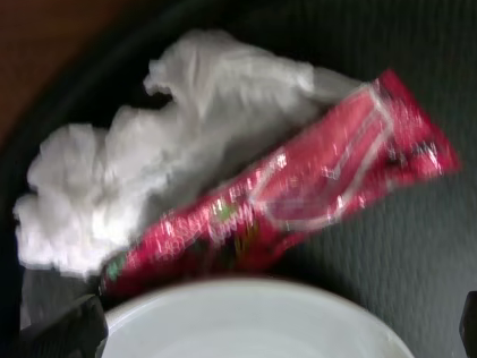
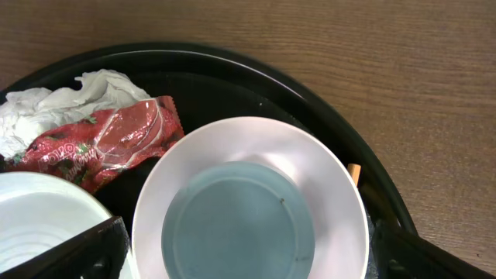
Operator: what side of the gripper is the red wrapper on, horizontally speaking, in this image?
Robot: Left.
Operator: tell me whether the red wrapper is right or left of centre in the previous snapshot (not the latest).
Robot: Right.
